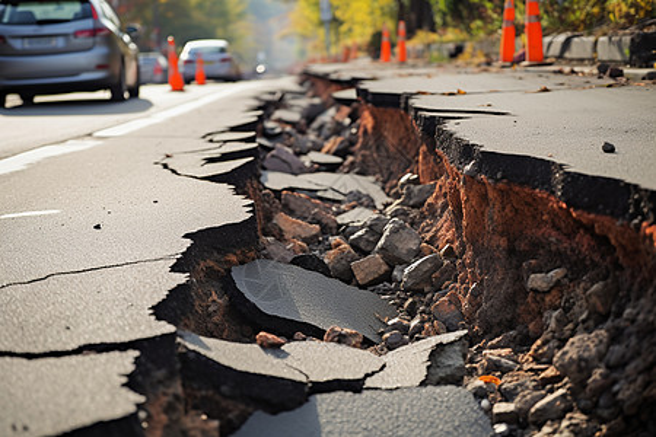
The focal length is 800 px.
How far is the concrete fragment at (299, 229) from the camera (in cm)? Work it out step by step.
Edges: (272, 221), (319, 238)
True size ≈ 28.8 cm
Size in pixels = √((319 - 272)² + (238 - 221)²) = 50 px
Distance from the camera = focal length × true size / size in pixels = 800 × 28.8 / 50 = 460.8 cm
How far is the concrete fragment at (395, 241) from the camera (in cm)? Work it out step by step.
Edges: (383, 229), (417, 256)
True size ≈ 21.1 cm
Size in pixels = √((417 - 383)² + (256 - 229)²) = 43 px
Distance from the camera = focal length × true size / size in pixels = 800 × 21.1 / 43 = 392.6 cm
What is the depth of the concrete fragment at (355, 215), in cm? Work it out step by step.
Edges: (339, 224), (371, 209)
True size ≈ 22.8 cm
Size in pixels = √((371 - 339)² + (224 - 209)²) = 35 px
Distance from the camera = focal length × true size / size in pixels = 800 × 22.8 / 35 = 521.1 cm
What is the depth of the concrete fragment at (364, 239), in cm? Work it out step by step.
Edges: (350, 236), (374, 248)
True size ≈ 14.5 cm
Size in pixels = √((374 - 350)² + (248 - 236)²) = 27 px
Distance from the camera = focal length × true size / size in pixels = 800 × 14.5 / 27 = 429.6 cm
